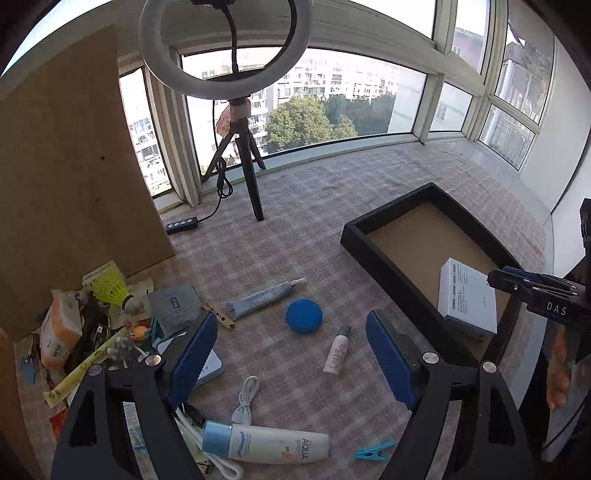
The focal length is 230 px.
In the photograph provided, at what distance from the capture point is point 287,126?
0.497m

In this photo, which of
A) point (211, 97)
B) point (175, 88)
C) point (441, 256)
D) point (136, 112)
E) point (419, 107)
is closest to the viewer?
point (175, 88)

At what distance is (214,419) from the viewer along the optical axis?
0.209 m

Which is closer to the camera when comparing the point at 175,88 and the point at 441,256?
the point at 175,88

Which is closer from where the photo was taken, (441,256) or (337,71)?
(441,256)

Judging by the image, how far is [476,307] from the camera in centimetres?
26.9

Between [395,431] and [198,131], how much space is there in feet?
1.974

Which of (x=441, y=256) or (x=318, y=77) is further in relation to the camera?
(x=318, y=77)

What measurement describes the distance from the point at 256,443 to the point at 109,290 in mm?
274

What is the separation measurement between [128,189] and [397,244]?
0.462m

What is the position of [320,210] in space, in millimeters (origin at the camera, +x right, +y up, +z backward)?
(56, 80, -446)

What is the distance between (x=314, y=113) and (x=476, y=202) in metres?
0.555

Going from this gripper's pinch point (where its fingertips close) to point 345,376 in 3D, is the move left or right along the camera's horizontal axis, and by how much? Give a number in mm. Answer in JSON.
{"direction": "right", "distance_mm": 69}

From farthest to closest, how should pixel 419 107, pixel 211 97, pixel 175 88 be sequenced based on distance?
pixel 419 107 → pixel 211 97 → pixel 175 88

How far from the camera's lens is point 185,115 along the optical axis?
31.5cm

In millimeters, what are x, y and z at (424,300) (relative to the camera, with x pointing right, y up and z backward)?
(183, -69, -271)

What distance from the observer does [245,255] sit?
36.8 centimetres

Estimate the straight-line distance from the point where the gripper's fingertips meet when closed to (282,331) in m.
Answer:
0.177

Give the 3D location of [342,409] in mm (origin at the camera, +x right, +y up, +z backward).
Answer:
(62, -196, -225)

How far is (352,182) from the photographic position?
516 mm

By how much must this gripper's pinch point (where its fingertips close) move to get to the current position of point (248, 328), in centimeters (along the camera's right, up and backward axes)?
(-5.9, -7.1, -16.1)

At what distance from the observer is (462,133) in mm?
1000

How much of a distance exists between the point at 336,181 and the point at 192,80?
1.266 ft

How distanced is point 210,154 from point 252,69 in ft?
0.758

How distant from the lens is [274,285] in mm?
325

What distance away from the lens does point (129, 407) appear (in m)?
0.180

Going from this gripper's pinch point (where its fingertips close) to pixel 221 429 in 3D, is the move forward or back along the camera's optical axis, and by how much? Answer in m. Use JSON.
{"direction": "forward", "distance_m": 0.044}
